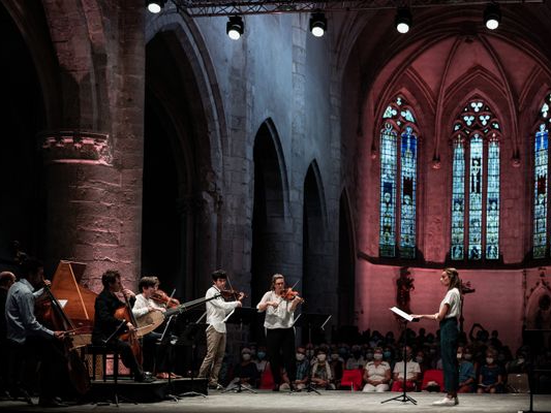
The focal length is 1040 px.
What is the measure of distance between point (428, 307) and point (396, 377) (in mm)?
21326

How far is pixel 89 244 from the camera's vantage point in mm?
13740

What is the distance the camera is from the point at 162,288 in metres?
25.2

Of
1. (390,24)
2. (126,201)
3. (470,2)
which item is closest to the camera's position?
(126,201)

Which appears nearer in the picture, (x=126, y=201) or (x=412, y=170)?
(x=126, y=201)

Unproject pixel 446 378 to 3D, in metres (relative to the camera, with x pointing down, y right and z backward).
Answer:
(1.99, 1.97, -11.97)

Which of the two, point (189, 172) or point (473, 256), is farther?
point (473, 256)

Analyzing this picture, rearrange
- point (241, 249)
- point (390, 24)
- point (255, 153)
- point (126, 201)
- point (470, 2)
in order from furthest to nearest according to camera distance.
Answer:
point (390, 24)
point (255, 153)
point (241, 249)
point (470, 2)
point (126, 201)

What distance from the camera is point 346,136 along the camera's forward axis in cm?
3469

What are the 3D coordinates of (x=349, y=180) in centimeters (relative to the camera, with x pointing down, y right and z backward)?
(-90, 254, -3532)

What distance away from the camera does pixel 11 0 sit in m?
13.7

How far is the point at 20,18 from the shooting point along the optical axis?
13899 mm

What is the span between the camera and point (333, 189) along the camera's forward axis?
102 ft

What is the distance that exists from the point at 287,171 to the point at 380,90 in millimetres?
15939

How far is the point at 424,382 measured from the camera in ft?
59.2

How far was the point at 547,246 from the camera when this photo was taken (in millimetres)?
38698

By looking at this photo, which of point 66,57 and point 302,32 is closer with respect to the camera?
point 66,57

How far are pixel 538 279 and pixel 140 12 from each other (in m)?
27.3

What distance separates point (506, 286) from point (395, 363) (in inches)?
814

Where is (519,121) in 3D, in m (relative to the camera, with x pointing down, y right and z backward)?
(-3.35, 9.59, -40.64)

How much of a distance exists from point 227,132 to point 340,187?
39.4 feet

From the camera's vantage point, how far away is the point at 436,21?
123 ft

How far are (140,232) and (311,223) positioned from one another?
1608cm
